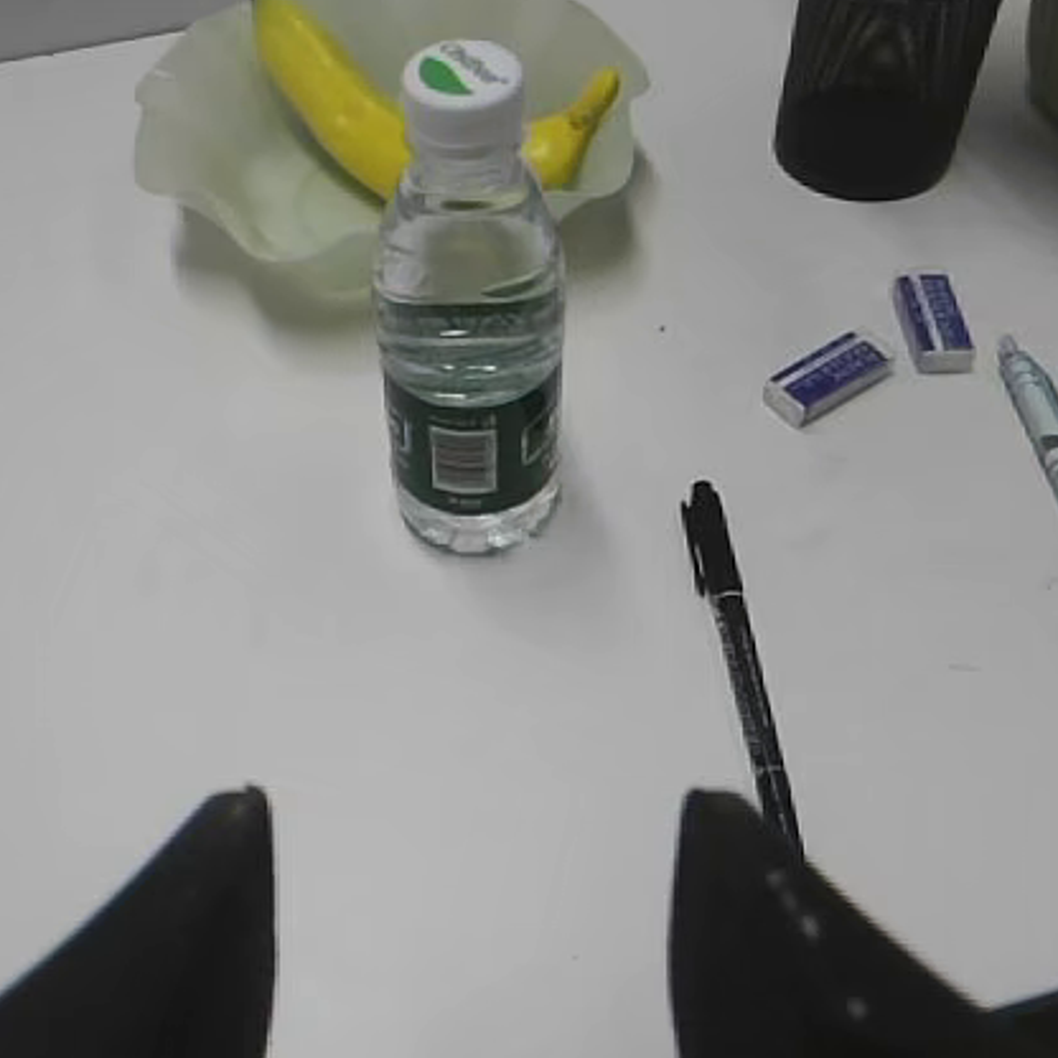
**Question:** Suppose both were swapped for identical balls at the same spots. Which ball would appear larger, the banana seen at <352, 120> or the bottle seen at <471, 260>?
**Answer:** The bottle

**Question:** Left or right: which direction should I push the banana to widen its gap from the photo's centre line?
**Answer:** Left

**Question:** Suppose you list the objects from nearest to farthest relative to the camera. Is the banana listed earlier than the bottle seen at <471, 260>?
**Answer:** No

**Question:** Bucketing x into two bins where bin 0 is the right half, which does the banana fall in, column 0 or column 1?
**Answer:** Column 1

